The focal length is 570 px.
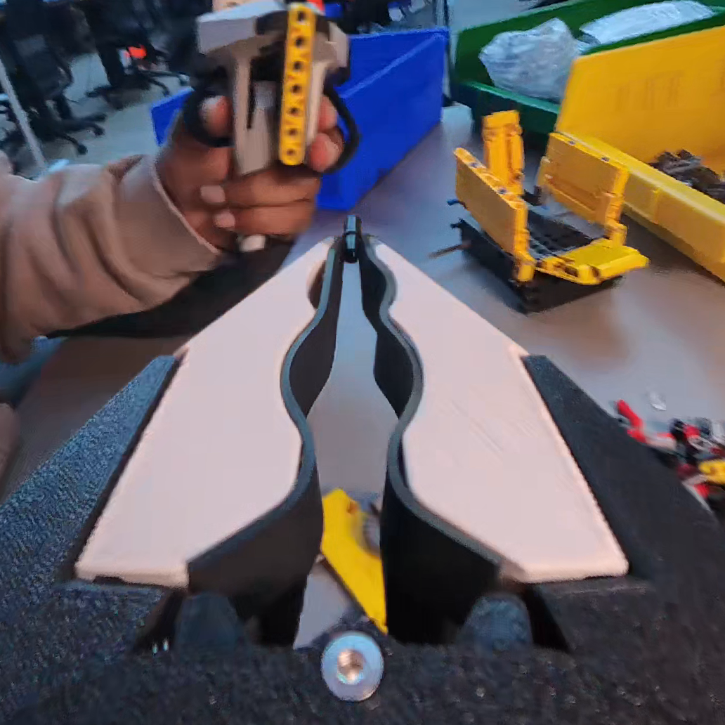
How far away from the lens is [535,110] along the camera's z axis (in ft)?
1.662

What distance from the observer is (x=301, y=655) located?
56 millimetres

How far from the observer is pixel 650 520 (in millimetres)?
72

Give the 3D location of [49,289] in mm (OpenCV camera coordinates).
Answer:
(-201, -52, 360)

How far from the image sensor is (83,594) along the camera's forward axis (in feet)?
0.211

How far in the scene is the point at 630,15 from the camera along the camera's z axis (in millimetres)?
578

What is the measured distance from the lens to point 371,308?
0.412 feet

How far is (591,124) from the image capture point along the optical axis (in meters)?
0.447

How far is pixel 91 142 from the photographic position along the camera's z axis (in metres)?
3.514

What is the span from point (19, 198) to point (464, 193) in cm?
29.7

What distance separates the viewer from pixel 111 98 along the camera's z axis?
14.225ft

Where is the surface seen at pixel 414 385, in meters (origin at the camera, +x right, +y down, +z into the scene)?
(0.009, 0.002, 0.094)

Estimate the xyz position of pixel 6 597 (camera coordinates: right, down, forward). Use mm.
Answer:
(-38, 24, 64)
